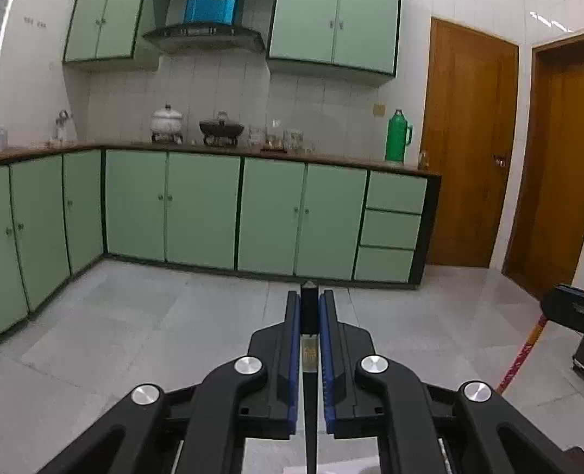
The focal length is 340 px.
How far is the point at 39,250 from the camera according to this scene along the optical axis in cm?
131.7

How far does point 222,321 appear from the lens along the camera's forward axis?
160.4 cm

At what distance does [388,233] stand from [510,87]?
1796 millimetres

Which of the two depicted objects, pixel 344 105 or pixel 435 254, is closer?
pixel 344 105

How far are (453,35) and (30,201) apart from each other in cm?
305.7

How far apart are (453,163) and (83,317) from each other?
2733 millimetres

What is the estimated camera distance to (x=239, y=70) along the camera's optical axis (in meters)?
2.223

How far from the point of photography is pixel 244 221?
6.540 feet

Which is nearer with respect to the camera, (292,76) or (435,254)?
(292,76)

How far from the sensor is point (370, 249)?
203.1 cm

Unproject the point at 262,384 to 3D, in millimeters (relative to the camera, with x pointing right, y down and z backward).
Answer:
(-7, 36, -75)

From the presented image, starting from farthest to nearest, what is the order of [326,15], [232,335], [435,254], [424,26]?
[435,254] → [424,26] → [326,15] → [232,335]

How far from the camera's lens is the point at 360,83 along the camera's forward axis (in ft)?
7.269

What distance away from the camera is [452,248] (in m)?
2.620

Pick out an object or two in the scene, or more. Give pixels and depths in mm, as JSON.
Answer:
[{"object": "dark chopstick", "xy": [312, 453], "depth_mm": 102}]

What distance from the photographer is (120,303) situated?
1.596 meters

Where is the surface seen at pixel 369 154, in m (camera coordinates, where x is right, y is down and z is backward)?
(0.577, -0.617, -2.399)

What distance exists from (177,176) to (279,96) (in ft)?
3.154
